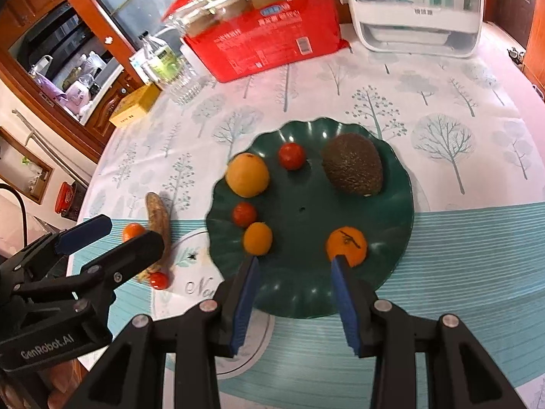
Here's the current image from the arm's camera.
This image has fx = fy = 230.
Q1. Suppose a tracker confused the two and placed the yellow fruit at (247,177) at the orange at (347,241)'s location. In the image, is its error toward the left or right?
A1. right

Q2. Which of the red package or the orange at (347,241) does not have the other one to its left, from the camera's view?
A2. the red package

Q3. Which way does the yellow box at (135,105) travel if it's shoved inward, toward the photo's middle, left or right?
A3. right

